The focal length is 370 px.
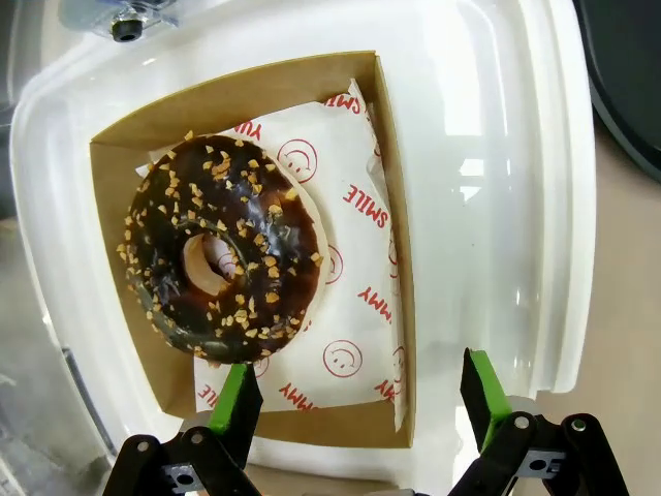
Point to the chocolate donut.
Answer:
(222, 249)

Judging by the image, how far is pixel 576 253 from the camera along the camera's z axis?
0.357 ft

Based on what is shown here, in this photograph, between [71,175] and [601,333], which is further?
[71,175]

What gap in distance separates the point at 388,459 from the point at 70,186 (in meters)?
0.25

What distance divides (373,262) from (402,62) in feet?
0.26

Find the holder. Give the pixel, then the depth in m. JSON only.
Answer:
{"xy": [389, 186], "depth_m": 0.131}

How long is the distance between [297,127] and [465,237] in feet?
0.25

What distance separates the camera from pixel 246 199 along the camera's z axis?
12.1cm

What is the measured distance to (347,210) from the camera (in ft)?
0.47

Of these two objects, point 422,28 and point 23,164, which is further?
point 23,164

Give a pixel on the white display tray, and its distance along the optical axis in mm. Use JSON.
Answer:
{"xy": [516, 155], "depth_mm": 122}

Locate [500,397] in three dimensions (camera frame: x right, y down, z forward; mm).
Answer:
(51, 41, 105)

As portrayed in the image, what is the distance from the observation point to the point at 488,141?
0.407ft

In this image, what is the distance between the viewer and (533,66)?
0.323ft

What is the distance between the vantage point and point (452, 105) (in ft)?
0.40

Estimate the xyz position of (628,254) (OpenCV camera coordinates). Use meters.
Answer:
(0.125, -0.005, 0.127)

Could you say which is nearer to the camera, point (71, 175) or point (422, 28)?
point (422, 28)

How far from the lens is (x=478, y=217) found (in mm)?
134

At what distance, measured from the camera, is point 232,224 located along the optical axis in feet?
0.41

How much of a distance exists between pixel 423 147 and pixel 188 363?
157mm
